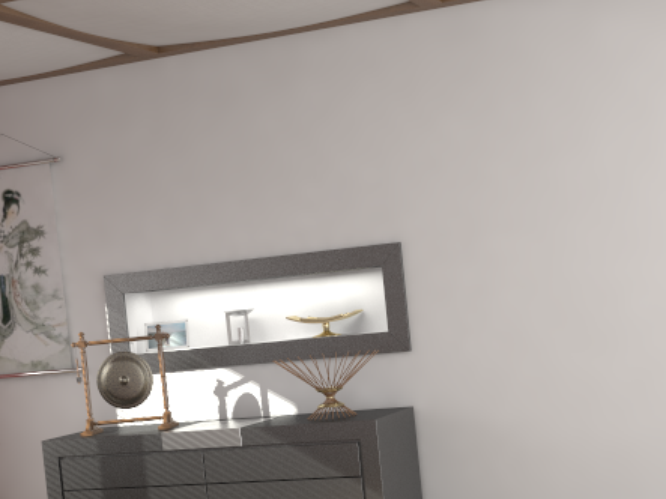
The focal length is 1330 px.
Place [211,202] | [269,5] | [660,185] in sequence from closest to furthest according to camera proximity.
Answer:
[269,5] → [660,185] → [211,202]

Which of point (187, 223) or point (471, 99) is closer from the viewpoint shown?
point (471, 99)

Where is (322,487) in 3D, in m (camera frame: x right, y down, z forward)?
(-0.05, 1.04, 5.77)

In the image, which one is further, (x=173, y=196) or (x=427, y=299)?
(x=173, y=196)

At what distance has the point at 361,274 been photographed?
6.56 m

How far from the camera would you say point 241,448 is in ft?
19.5

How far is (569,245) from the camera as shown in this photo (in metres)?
5.92

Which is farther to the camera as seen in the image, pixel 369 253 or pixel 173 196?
pixel 173 196

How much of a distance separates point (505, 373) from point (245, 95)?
184 centimetres

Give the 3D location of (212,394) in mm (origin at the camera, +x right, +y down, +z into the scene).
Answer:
(-595, 720, 6594)

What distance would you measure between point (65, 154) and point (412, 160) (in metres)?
1.87

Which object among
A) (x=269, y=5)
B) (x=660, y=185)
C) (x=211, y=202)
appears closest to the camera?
(x=269, y=5)

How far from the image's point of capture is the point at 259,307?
6.77 meters

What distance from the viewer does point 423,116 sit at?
618 centimetres

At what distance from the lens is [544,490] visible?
5.96m

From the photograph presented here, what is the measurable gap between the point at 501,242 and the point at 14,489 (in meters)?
2.95

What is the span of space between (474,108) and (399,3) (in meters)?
0.59

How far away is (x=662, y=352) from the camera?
576 cm

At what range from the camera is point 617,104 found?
19.2 ft

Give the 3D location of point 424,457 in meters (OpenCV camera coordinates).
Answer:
(0.43, 0.97, 6.18)

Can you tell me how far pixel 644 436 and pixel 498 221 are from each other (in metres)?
1.16

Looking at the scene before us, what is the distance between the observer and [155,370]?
6.69 meters

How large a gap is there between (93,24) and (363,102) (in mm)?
1344
